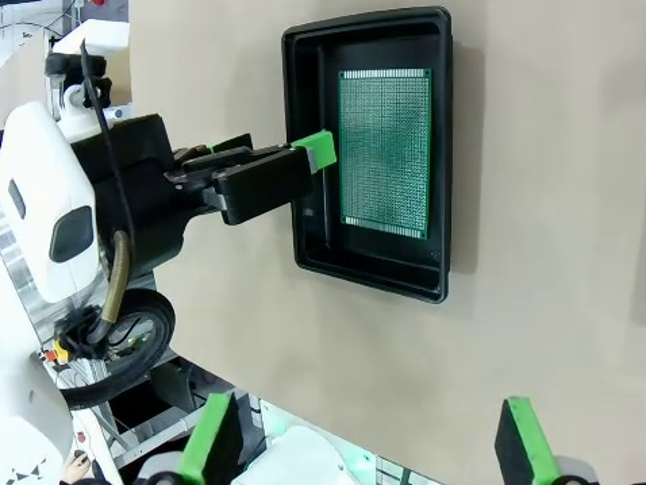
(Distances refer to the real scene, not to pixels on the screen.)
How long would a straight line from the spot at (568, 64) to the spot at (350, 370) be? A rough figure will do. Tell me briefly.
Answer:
About 311 mm.
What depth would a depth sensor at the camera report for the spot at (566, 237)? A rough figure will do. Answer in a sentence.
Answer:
It's about 272 mm away.
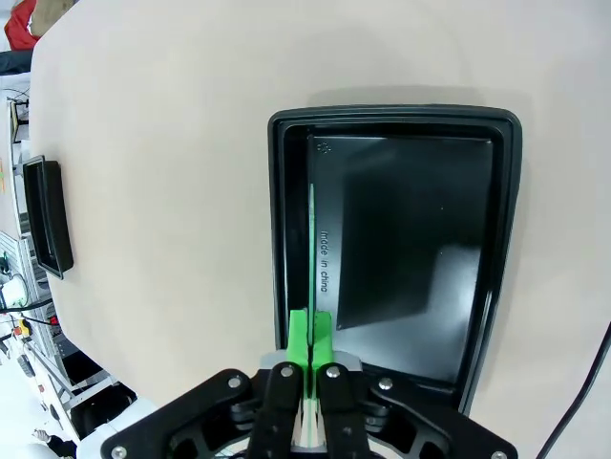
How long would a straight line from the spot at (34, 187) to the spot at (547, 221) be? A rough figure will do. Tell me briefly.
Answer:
About 678 mm.
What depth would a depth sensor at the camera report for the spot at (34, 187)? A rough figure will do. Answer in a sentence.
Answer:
It's about 453 mm away.
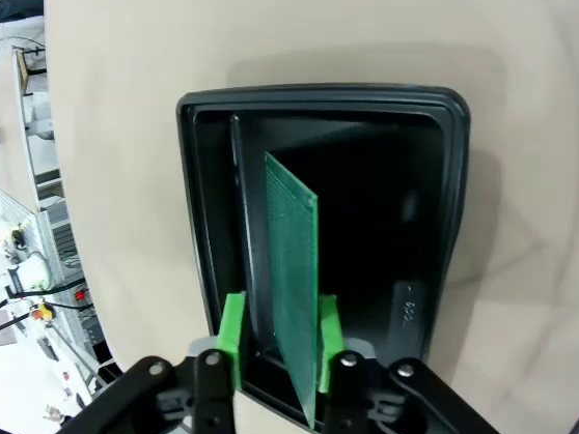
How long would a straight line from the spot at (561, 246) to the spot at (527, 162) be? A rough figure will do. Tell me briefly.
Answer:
About 36 mm.
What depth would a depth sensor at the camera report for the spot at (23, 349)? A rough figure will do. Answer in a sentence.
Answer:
It's about 2030 mm away.
